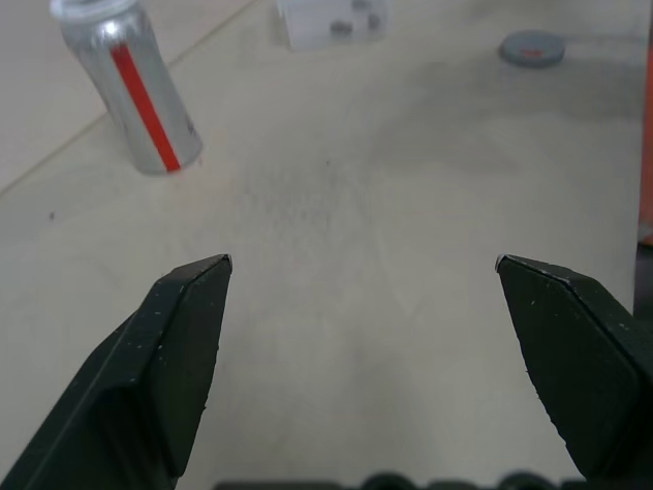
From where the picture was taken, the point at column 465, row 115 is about 0.300 metres away.
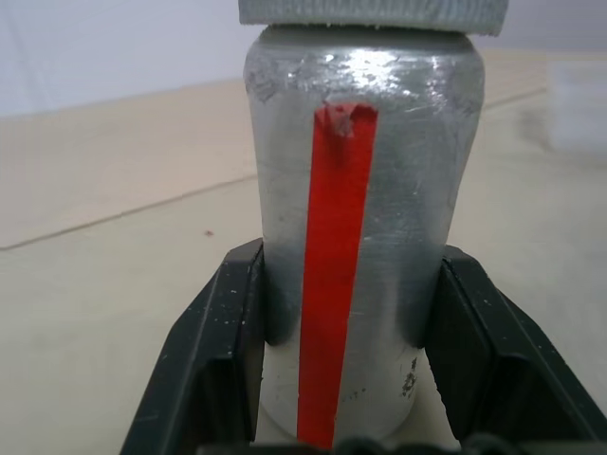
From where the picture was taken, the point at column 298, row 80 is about 0.060 metres away.
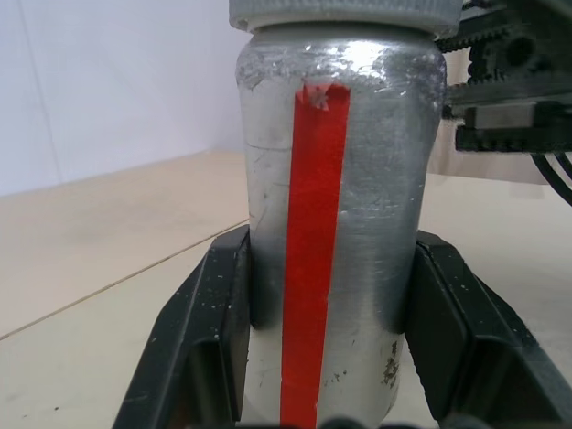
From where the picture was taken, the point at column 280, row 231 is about 0.073 metres away.
